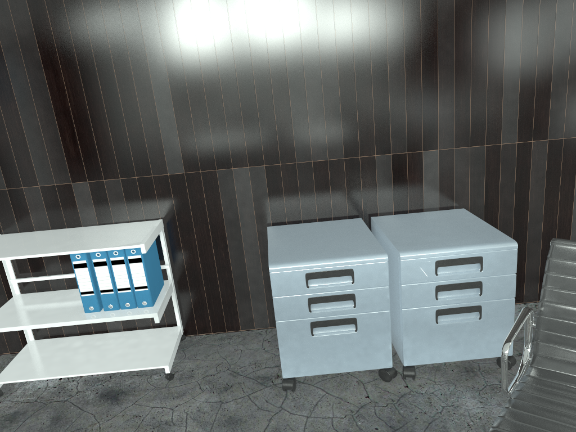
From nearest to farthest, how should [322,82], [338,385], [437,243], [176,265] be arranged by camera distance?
[437,243] < [338,385] < [322,82] < [176,265]

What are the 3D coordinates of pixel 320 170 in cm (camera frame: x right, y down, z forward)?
(16, -22, 241)

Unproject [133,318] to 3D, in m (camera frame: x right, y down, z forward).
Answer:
(-0.67, 0.45, 2.17)

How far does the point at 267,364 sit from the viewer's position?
2.36 meters

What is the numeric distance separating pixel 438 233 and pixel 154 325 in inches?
60.3

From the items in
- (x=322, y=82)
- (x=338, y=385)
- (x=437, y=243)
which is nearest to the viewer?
(x=437, y=243)

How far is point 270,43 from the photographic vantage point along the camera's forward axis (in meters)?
2.25

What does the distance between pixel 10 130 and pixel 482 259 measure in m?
2.14

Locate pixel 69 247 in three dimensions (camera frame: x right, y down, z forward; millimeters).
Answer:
(-926, 132, 2114)

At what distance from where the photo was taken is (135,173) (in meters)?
2.37

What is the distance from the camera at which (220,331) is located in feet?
8.78

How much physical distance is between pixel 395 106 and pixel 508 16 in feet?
2.08

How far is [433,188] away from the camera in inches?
97.2

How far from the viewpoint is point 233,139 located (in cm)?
235

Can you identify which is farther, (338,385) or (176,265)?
(176,265)

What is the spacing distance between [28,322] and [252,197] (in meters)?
1.14

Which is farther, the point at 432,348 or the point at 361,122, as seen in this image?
the point at 361,122

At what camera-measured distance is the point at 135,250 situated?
214cm

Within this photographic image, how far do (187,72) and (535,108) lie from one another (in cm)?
165

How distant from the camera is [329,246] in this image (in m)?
2.09

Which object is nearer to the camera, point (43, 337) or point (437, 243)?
point (437, 243)

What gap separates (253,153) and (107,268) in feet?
2.76

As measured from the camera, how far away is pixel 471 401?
1981 mm
